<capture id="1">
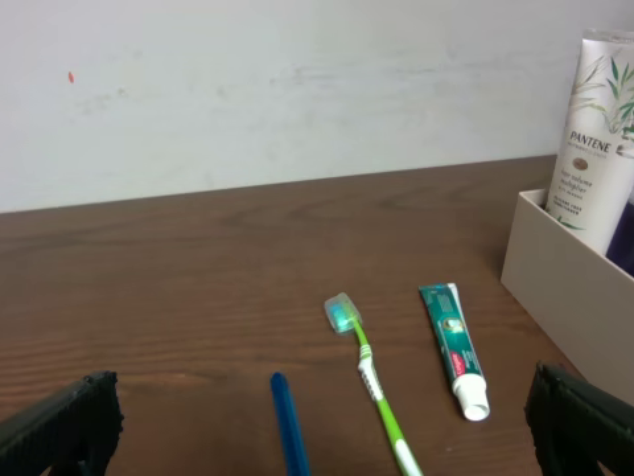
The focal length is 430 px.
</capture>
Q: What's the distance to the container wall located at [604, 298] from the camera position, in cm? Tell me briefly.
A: Around 27.4 centimeters.
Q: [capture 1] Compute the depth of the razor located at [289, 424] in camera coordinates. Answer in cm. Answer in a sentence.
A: Its depth is about 27.9 centimeters.
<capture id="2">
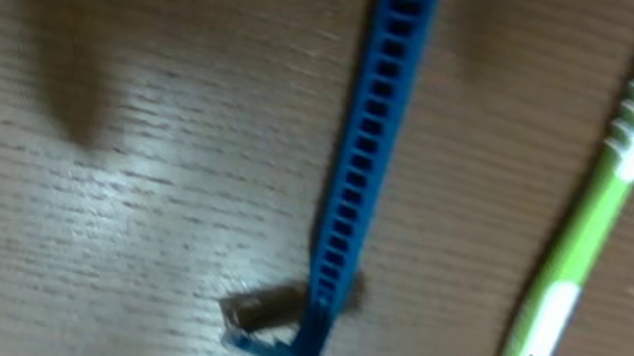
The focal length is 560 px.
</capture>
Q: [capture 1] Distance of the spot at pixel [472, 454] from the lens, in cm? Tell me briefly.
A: Roughly 26.0 centimeters.
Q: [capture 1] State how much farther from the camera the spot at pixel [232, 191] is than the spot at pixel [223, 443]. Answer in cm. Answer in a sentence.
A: I'd say 34.3 centimeters.
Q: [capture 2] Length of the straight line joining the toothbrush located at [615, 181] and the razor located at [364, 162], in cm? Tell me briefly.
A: Somewhere around 6.1 centimeters.
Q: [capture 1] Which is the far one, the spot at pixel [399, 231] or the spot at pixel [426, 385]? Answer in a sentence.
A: The spot at pixel [399, 231], it's more distant.
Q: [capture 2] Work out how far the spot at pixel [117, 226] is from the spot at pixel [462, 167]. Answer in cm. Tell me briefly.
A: Just about 9.0 centimeters.
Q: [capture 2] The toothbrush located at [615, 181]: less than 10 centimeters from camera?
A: nope
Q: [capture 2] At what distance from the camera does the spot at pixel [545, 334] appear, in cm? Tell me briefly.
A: 16.4 centimeters or so.
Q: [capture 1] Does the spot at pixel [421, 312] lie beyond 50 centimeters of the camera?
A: nope
